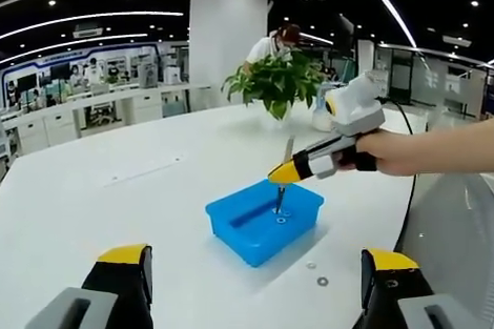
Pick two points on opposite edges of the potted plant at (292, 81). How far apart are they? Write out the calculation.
True span ≈ 34.0 cm
Edge pixels: (243, 99), (320, 72)
Span in pixels = √((320 − 243)² + (99 − 72)²) = 82 px
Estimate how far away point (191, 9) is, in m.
3.30
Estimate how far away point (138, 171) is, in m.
0.55
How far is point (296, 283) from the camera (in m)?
0.26
